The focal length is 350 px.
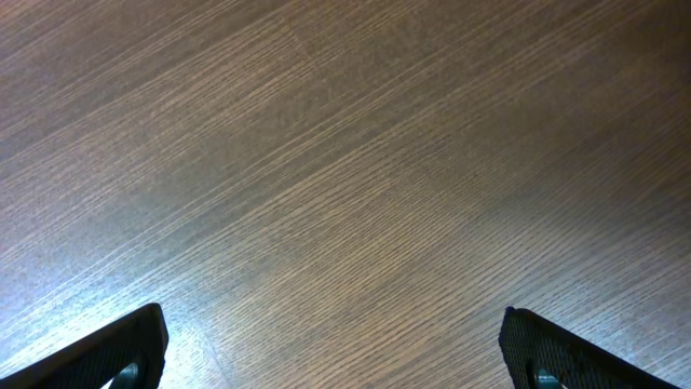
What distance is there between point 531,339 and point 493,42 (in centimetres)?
22.9

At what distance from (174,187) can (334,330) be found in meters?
0.150

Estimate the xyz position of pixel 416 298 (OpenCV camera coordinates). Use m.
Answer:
(0.050, 0.071, 0.236)

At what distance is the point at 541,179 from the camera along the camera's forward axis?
239mm

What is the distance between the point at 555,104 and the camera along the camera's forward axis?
24.3 centimetres

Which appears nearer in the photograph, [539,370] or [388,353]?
[539,370]

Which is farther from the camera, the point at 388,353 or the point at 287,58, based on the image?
the point at 287,58

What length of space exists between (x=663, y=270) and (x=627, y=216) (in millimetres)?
41

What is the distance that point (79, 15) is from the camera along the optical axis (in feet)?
0.863

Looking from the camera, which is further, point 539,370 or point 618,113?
point 618,113

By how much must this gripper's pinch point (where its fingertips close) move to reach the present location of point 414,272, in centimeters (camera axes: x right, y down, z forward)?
(4.9, 1.9, 14.2)

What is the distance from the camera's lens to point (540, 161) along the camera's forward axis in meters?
0.240

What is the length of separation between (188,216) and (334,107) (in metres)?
0.129

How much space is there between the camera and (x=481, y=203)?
0.239 m

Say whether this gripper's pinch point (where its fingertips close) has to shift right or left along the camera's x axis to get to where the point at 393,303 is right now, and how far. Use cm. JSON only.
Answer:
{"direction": "right", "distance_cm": 3.5}

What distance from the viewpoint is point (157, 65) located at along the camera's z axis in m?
0.257

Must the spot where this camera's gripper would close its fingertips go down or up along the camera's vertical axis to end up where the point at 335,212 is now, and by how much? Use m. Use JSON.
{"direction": "up", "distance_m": 0.022}

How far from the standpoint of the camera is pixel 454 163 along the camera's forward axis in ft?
0.795

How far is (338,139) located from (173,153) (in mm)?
119

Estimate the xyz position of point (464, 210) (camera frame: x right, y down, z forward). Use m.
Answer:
(0.084, 0.012, 0.239)

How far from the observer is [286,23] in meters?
0.256

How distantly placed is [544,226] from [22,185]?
37.3cm

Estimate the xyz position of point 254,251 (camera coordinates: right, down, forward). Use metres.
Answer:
(-0.061, 0.040, 0.243)

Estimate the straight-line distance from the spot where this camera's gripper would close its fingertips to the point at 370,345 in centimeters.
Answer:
15.6

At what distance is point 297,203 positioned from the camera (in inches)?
9.62
